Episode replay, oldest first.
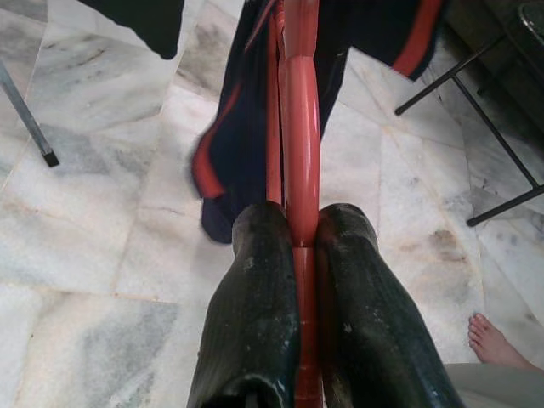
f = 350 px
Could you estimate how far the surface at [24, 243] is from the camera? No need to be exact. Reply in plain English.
The depth at the surface at [24, 243] is 69 cm.
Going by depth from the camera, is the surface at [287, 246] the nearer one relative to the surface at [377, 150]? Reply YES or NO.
YES.
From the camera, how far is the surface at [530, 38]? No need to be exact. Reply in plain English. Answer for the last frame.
The camera is separated from the surface at [530, 38] by 74 cm.
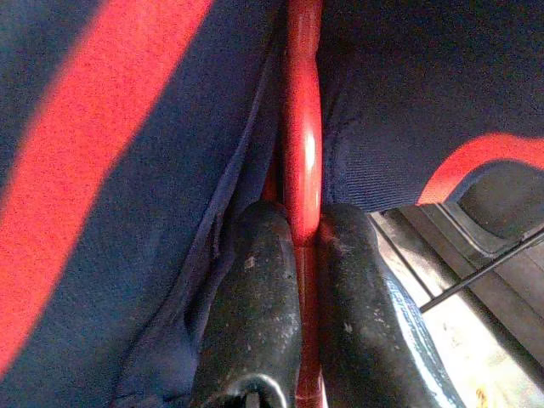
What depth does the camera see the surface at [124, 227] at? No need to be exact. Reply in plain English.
Relative to the camera, the surface at [124, 227] sits at a depth of 9 cm.
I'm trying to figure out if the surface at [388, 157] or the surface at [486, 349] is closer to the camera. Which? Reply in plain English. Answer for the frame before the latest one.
Measured from the camera, the closer of the surface at [388, 157] and the surface at [486, 349] is the surface at [486, 349].
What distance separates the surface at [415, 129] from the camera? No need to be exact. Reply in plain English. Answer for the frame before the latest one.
From the lens, the surface at [415, 129] is about 112 cm away.
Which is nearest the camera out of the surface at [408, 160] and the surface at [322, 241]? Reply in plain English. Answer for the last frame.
In the depth comparison of the surface at [408, 160] and the surface at [322, 241], the closer one is the surface at [322, 241].
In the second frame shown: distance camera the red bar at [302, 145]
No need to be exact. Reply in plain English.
Looking through the camera, the red bar at [302, 145] is about 8 cm away.
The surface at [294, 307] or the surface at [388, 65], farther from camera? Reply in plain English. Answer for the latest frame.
Of the surface at [294, 307] and the surface at [388, 65], the one farther from the camera is the surface at [388, 65].
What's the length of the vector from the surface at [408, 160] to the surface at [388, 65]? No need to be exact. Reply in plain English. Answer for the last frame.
The surface at [388, 65] lies at a distance from the surface at [408, 160] of about 3 cm.
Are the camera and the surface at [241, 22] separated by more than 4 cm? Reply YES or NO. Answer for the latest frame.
YES.
